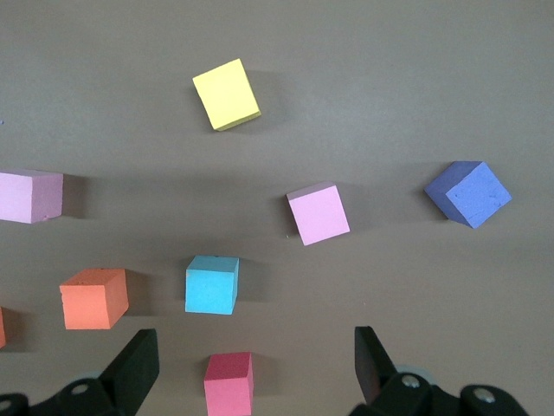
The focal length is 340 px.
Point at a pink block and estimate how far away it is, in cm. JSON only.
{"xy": [316, 205], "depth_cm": 40.5}
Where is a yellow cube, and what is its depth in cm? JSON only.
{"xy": [223, 88], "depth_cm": 38.3}
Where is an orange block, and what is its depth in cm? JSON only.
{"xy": [95, 299], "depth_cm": 42.9}
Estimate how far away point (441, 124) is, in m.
0.447
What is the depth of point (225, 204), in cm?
46.8
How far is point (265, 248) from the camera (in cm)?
47.8
